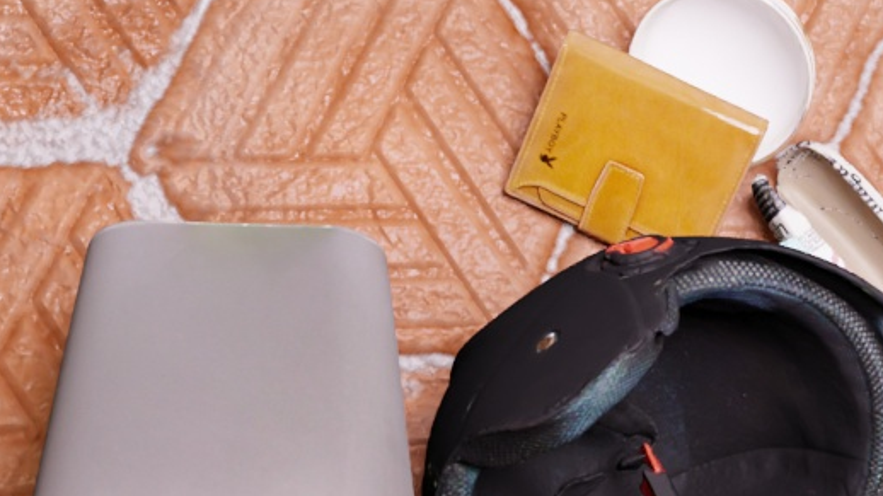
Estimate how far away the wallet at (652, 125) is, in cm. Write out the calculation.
Edges: (535, 110), (730, 202)
Physical span ≈ 12.9 cm
Apparent span = √((730 − 535)² + (202 − 110)²) = 216 px
Focal length ≈ 1560 px
Distance = focal length × physical span ÷ apparent span = 1560 × 12.9 ÷ 216 = 93.2 cm
